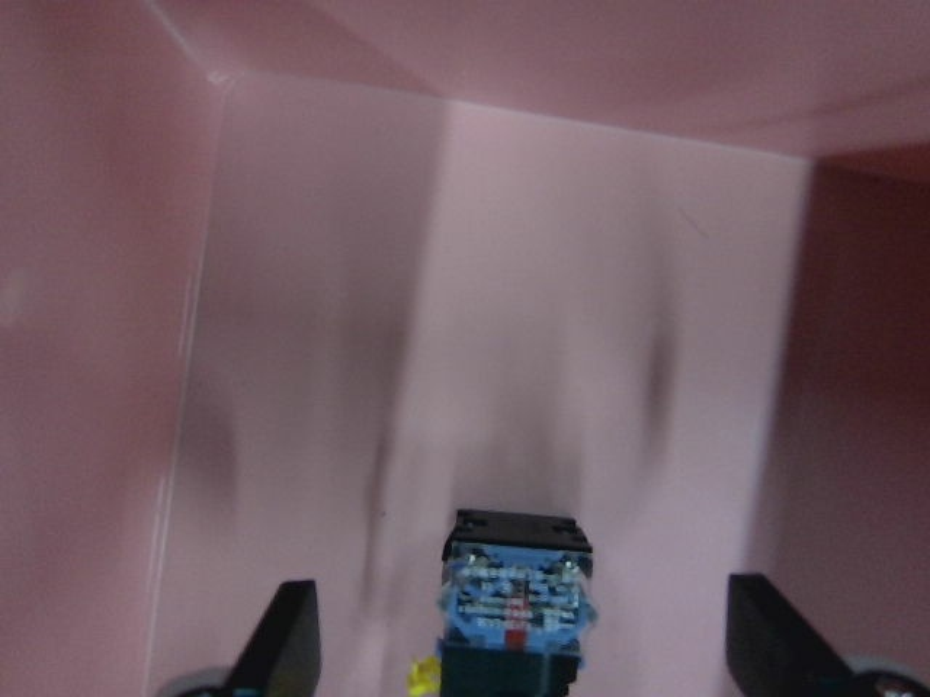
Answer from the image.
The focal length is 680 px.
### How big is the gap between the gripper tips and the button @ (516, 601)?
0.008 meters

